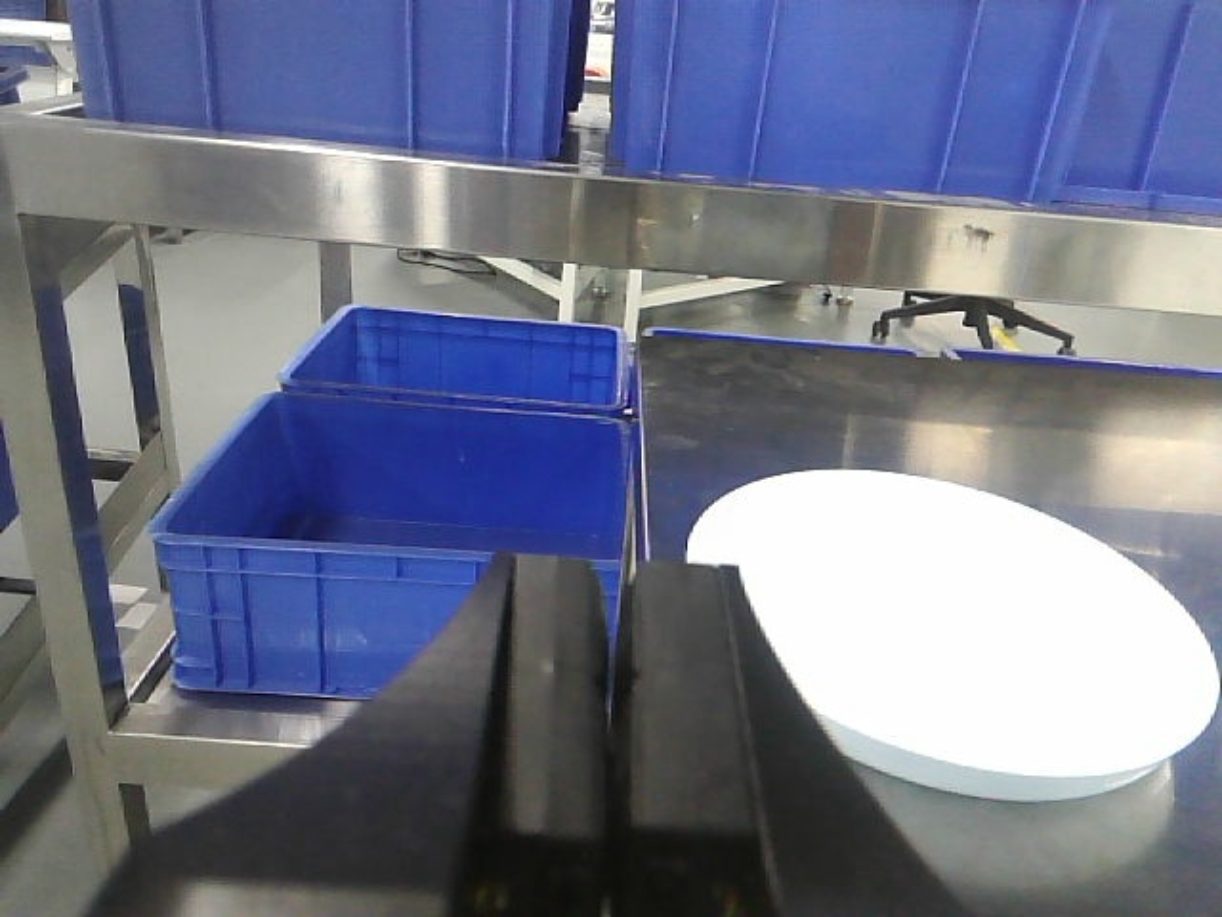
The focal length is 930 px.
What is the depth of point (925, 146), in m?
0.637
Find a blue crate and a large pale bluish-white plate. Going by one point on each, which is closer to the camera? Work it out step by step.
Blue crate: pixel (944, 96), depth ~ 62.5 cm
Large pale bluish-white plate: pixel (978, 650), depth ~ 32.4 cm
Comparison: 32.4 < 62.5
Closer: large pale bluish-white plate
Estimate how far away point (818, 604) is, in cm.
34.3
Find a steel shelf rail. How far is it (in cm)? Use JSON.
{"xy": [79, 176], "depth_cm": 58.1}
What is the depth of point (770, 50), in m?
0.616
